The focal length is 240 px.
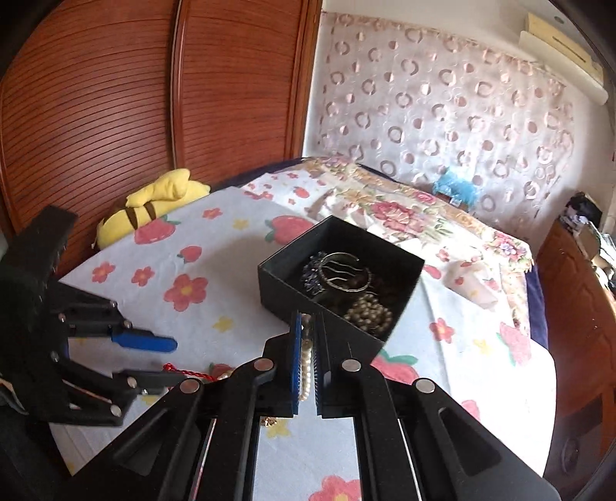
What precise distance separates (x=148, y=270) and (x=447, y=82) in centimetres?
210.8

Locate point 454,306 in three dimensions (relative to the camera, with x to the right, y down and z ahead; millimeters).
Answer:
(193, 61, 264)

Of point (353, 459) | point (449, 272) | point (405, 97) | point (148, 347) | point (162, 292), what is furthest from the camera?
point (405, 97)

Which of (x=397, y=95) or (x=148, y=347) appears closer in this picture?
(x=148, y=347)

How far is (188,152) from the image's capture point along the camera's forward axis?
2.556 ft

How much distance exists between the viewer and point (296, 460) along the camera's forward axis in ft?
0.435

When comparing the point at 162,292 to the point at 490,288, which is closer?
the point at 162,292

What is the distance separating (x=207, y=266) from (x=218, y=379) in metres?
0.149

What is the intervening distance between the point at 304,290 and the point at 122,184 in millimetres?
811

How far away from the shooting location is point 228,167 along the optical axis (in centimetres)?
99.7

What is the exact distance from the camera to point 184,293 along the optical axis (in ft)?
0.802

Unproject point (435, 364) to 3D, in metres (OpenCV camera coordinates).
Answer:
(0.133, 0.109, 0.203)

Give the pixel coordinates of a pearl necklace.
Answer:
(306, 364)

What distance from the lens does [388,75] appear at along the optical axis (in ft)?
4.673

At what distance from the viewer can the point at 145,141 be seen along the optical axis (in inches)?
24.75

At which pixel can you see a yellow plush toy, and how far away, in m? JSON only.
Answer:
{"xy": [154, 207], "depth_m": 0.536}

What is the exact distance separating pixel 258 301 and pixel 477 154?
2012 millimetres

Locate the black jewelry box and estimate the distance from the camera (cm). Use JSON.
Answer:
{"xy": [284, 287], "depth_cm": 19.7}

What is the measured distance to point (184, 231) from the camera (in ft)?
1.088

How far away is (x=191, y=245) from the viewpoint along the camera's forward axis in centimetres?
30.8
